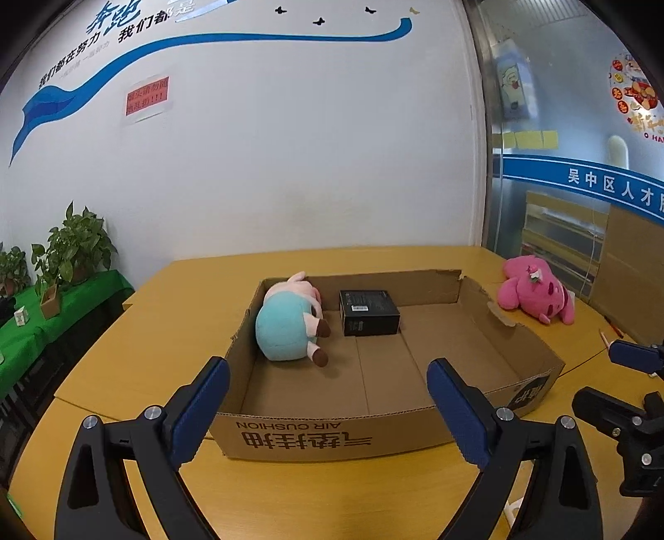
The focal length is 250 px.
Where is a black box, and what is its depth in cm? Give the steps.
Pixel: (367, 312)
Edges: (340, 313), (399, 313)
Size in the image = 399 − 340 = 59 px
True size ≈ 10.5 cm
Distance from the camera = focal length × true size ÷ size in the image = 250 × 10.5 ÷ 59 = 44.5 cm
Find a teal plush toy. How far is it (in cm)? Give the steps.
Pixel: (289, 321)
Edges: (257, 316), (324, 320)
Size in the image = √((324 − 257)² + (320 − 316)²) = 67 px
True size ≈ 9.7 cm
Distance from the camera = focal length × true size ÷ size in the image = 250 × 9.7 ÷ 67 = 36.2 cm
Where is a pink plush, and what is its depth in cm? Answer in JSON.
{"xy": [531, 285], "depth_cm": 45.1}
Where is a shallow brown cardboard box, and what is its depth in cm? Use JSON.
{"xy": [365, 406], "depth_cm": 30.7}
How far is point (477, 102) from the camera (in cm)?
76.4
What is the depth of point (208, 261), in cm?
90.1
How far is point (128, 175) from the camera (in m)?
0.759
